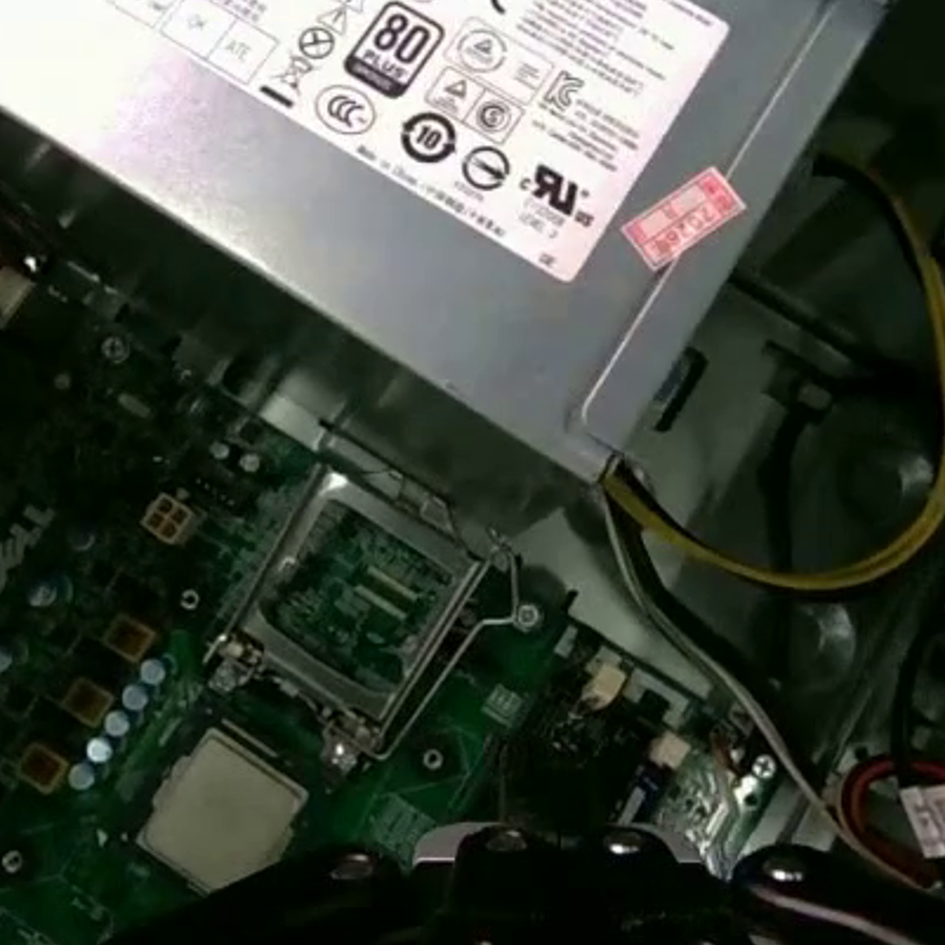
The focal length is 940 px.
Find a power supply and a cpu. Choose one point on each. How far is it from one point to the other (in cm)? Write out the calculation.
Power supply: pixel (331, 95), depth ≈ 11.8 cm
Cpu: pixel (222, 804), depth ≈ 22.7 cm
Gap across the image ≈ 14.4 cm
Depth gap = 22.7 - 11.8 = 10.9 cm
Straight-line distance = √(gap across the image² + depth gap²) = √(14.4² + 10.9²) = 18.1 cm
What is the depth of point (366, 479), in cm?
25.3
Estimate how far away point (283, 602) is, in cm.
24.4
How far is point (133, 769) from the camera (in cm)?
23.2
